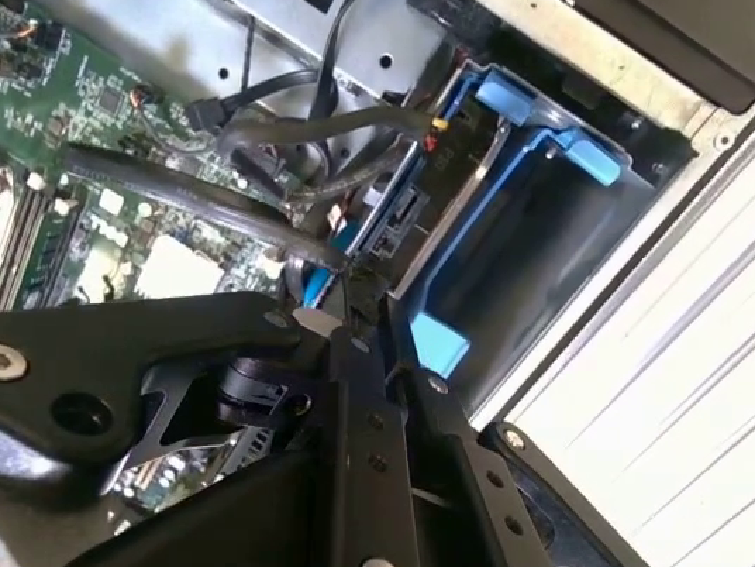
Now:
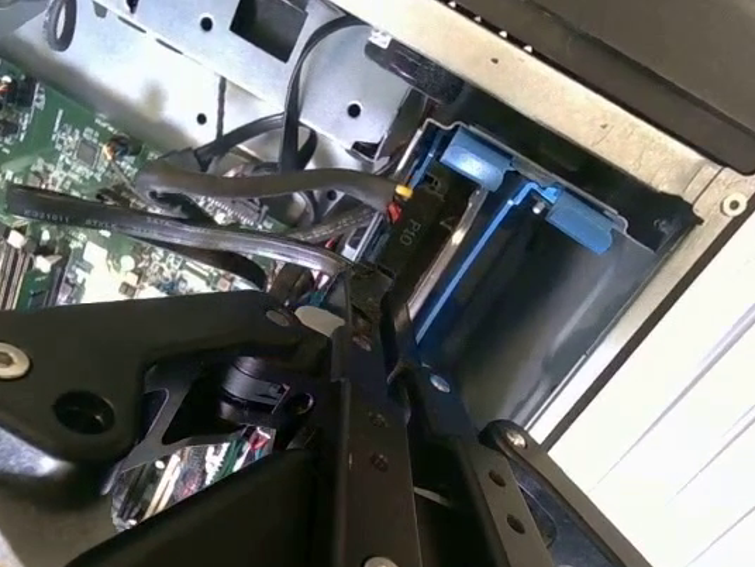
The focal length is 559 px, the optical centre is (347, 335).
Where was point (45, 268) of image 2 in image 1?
[63, 211]
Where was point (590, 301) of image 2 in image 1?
[591, 239]
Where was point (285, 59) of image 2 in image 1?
[325, 11]
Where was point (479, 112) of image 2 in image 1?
[512, 54]
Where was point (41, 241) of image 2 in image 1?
[59, 185]
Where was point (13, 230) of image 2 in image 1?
[33, 173]
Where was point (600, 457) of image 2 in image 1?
[580, 412]
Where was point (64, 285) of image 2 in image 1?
[78, 231]
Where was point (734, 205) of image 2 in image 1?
[724, 140]
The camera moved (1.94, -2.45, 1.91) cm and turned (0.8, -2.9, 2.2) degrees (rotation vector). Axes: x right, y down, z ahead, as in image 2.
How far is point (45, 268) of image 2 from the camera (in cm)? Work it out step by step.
Same point in image 1: (63, 211)
Lens distortion: small
Without the rotation = (63, 211) rotated by (-0.8, 2.9, -2.2) degrees = (94, 232)
Disparity in x = 94 - 45 = 49 px
Pixels from centre = 94 - 347 = -253 px
Depth = (focal length * move right - pixels from centre * move ahead) / disparity = (559 * 1.94 - (-253) * 1.91) / 49 = (1084.46 - (-483.23)) / 49 = 1567.69 / 49 = 32.0 cm
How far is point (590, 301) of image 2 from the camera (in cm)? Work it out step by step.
Same point in image 1: (591, 239)
Lens distortion: small
Without the rotation = (591, 239) rotated by (-0.8, 2.9, -2.2) degrees = (621, 235)
Disparity in y = 235 - 301 = -66 px
Pixels from centre = 235 - 335 = -100 px
Depth = (focal length * move down - pixels from centre * move ahead) / disparity = (559 * (-2.45) - (-100) * 1.91) / (-66) = (-1369.55 - (-191)) / (-66) = -1178.55 / (-66) = 17.9 cm
